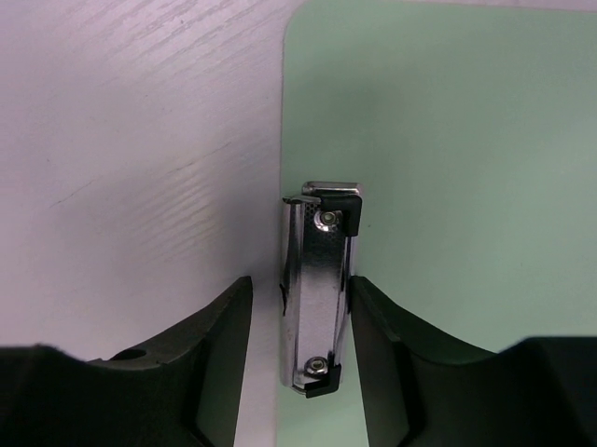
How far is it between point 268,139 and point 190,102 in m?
0.03

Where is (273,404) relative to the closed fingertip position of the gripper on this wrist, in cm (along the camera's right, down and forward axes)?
(-1.2, 6.4, 2.9)

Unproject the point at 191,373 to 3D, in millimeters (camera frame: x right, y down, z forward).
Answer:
(-20, 26, 65)

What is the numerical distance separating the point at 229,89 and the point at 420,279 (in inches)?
4.05

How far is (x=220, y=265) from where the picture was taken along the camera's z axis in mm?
144

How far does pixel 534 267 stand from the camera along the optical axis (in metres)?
0.15

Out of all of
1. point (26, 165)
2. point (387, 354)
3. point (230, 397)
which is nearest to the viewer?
point (387, 354)

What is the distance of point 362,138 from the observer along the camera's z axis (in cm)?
12.6

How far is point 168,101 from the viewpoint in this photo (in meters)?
0.12

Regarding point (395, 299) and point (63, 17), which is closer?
point (63, 17)

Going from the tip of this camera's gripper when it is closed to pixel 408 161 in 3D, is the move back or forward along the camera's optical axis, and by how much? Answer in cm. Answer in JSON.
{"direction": "back", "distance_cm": 1.9}

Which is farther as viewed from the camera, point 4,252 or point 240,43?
point 4,252

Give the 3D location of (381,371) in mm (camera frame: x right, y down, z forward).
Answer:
(18, 33, 83)

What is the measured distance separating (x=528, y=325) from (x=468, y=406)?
0.471ft

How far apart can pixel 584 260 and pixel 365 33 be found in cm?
12.7

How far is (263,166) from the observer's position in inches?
5.05

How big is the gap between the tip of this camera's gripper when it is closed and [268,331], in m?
0.03

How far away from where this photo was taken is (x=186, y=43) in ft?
0.36

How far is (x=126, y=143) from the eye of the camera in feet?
0.40

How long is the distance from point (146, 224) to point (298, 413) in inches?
4.65

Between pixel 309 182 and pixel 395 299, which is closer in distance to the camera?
pixel 309 182

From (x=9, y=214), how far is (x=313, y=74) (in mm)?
120

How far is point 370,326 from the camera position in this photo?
3.57 inches

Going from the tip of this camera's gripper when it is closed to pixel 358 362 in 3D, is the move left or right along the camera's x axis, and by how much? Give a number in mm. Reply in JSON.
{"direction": "right", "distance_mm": 19}

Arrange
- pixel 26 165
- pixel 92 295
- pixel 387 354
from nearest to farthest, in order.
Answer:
pixel 387 354
pixel 26 165
pixel 92 295

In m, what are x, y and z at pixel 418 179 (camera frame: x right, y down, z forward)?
(0.042, -0.017, 0.133)

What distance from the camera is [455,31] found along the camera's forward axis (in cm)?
11.3
